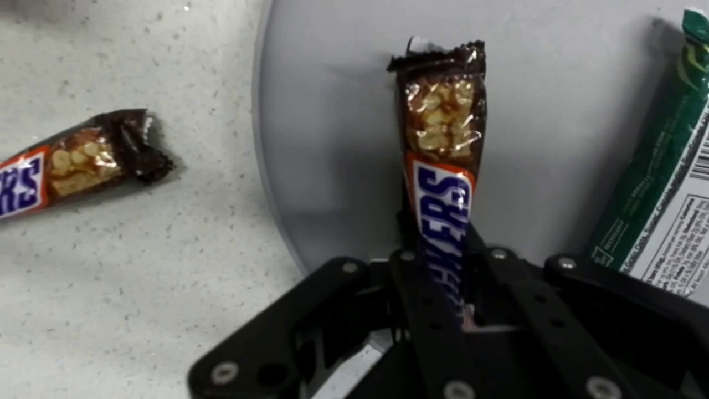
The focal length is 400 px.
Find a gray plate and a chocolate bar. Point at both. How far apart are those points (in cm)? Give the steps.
Gray plate: pixel (577, 57), depth ≈ 15.8 cm
Chocolate bar: pixel (99, 154), depth ≈ 15.8 cm
Offset across the image ≈ 19.0 cm
Depth offset = 15.8 − 15.8 = 0.0 cm
Distance = √(offset across the image² + depth offset²) = √(19.0² + 0.0²) = 19.0 cm
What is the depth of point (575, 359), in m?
0.07
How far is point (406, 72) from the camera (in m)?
0.13
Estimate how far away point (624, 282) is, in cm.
10.9
